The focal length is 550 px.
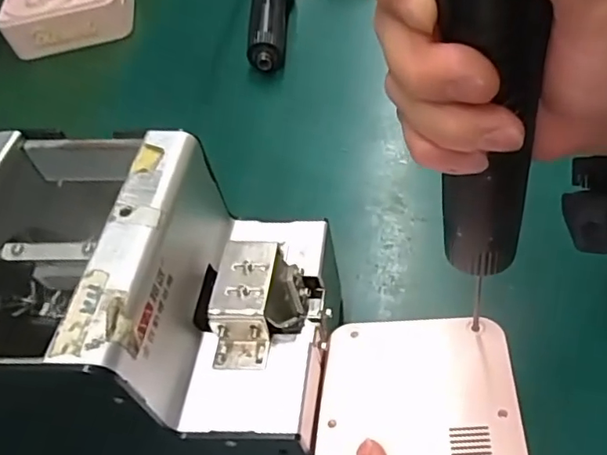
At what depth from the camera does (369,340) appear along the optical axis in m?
0.30

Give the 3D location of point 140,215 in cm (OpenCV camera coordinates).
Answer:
(-6.5, -0.5, 24.7)

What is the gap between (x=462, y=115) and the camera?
0.17 meters

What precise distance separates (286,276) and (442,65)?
15.2 centimetres

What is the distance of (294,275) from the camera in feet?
0.94

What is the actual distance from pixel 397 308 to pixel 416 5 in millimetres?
252

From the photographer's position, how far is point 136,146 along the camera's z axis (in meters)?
0.29

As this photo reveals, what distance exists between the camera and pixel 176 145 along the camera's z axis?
27.4cm

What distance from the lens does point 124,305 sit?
0.723 feet

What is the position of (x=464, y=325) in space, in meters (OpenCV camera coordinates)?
(0.090, 0.054, 0.294)

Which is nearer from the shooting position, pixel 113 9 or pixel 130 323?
pixel 130 323

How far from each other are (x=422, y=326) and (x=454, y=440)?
0.224ft

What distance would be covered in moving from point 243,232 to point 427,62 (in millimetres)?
179

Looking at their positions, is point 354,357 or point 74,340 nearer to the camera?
point 74,340

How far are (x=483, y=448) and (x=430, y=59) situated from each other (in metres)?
0.18

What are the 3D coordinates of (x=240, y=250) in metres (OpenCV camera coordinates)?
(-0.029, 0.011, 0.282)

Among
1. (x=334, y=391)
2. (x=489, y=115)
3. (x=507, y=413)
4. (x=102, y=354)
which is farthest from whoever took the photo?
(x=334, y=391)

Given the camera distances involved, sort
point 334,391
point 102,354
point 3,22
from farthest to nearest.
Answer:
point 3,22 > point 334,391 > point 102,354

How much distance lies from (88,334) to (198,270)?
0.313 feet

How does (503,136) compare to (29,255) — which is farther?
(29,255)

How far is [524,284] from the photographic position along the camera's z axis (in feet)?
1.25

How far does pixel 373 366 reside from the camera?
28.8cm

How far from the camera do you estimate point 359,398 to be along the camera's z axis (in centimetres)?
27.7
